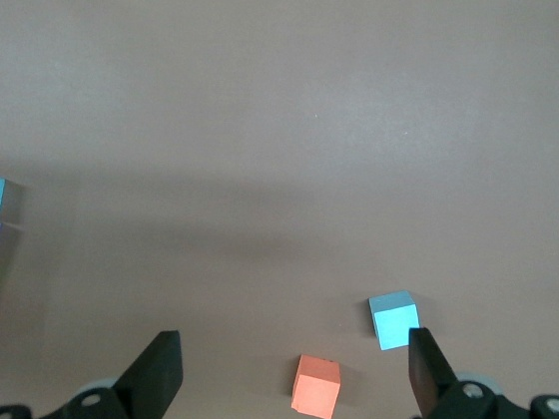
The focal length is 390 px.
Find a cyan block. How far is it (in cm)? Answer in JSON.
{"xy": [393, 319], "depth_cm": 55.2}
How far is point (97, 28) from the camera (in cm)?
55.2
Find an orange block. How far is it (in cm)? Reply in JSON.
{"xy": [316, 386], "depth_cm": 56.5}
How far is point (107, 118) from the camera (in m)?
0.567
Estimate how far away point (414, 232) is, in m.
0.594
